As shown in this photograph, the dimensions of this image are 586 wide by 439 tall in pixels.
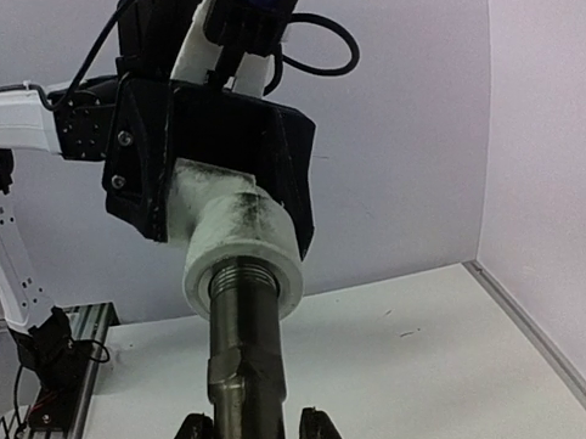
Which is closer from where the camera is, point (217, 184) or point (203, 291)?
point (203, 291)

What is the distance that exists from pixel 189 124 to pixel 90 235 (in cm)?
57.4

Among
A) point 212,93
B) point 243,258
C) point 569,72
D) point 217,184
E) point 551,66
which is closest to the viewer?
point 243,258

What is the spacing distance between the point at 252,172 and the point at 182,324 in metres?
0.587

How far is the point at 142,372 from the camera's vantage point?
0.614 m

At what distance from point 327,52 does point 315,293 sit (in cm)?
43.6

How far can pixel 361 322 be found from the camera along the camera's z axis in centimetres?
69.1

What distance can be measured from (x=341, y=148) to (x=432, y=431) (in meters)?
0.450

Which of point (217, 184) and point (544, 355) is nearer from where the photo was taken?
point (217, 184)

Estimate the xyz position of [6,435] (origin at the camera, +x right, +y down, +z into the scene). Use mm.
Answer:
(-423, 330, 467)

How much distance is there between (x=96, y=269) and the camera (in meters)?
0.702

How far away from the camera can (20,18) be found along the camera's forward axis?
49.3 cm

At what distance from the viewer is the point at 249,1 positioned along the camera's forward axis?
0.164 meters

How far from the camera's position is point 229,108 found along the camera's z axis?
0.626 feet

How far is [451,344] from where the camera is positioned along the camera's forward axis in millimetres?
616

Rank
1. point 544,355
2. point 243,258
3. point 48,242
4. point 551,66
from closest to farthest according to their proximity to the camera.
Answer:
point 243,258, point 551,66, point 544,355, point 48,242

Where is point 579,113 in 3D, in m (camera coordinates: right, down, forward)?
(0.401, -0.145, 0.479)

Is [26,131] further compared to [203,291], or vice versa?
[26,131]

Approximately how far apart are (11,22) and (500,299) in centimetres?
95.6

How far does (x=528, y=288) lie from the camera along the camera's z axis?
2.167ft

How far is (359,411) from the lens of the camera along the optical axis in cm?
52.5

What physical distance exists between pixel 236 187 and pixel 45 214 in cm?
64.6

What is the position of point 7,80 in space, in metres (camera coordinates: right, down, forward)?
(-0.446, -0.222, 0.529)
